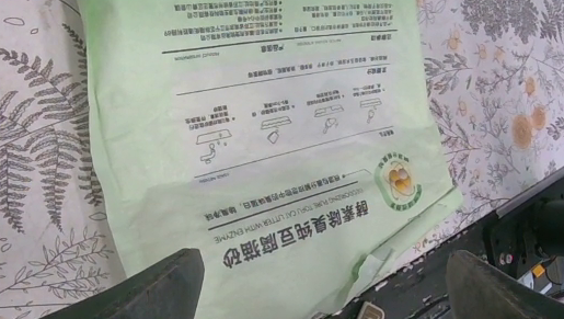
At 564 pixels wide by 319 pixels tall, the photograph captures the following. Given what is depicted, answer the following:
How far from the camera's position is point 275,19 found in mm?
312

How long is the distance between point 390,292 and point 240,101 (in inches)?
8.10

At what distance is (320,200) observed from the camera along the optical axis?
12.89 inches

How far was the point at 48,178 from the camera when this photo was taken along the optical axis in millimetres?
264

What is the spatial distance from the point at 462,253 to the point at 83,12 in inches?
8.78

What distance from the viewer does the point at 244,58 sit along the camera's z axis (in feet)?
1.001

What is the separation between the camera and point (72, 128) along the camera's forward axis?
0.896 feet

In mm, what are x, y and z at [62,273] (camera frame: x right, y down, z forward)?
(-118, 62, 263)

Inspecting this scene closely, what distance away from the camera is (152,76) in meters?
0.272

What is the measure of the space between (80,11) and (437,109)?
11.84 inches

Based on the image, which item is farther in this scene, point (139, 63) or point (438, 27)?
point (438, 27)

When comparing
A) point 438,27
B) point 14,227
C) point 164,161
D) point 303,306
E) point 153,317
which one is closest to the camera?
point 153,317

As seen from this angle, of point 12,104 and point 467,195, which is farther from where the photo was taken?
point 467,195

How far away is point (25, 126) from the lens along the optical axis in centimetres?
26.1

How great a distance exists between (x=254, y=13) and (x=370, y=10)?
0.096 metres

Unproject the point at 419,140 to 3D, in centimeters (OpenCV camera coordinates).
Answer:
(11.8, -1.6, 39.5)

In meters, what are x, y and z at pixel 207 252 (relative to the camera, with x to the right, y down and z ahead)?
(-0.043, 0.056, 0.283)

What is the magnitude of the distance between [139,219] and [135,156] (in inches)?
1.42

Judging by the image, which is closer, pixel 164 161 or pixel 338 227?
pixel 164 161

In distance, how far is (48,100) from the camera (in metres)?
0.267

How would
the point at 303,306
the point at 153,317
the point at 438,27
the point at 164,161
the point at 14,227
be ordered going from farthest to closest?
1. the point at 438,27
2. the point at 303,306
3. the point at 164,161
4. the point at 14,227
5. the point at 153,317

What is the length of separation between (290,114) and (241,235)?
91 mm

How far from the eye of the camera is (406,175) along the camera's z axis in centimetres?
37.2
